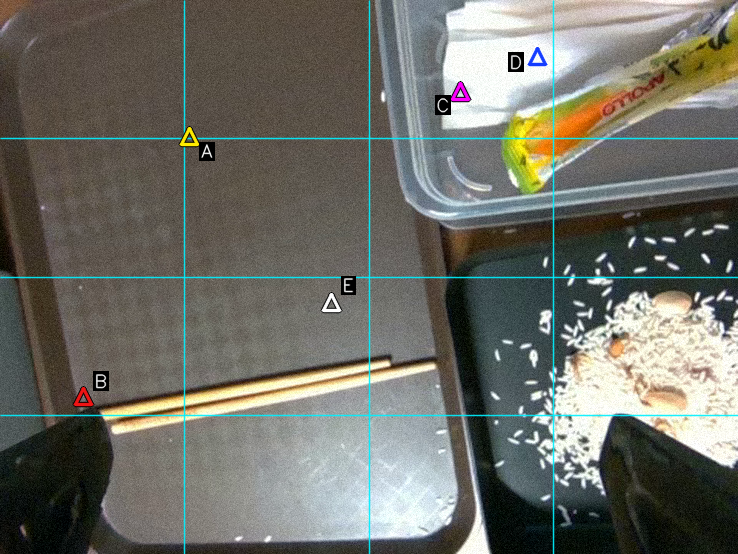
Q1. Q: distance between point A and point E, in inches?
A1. 5.7 inches

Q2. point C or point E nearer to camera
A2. Point C

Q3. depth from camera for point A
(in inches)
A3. 12.8 inches

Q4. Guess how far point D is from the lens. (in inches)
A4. 10.2 inches

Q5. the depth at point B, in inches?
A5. 14.1 inches

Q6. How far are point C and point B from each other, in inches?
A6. 13.1 inches

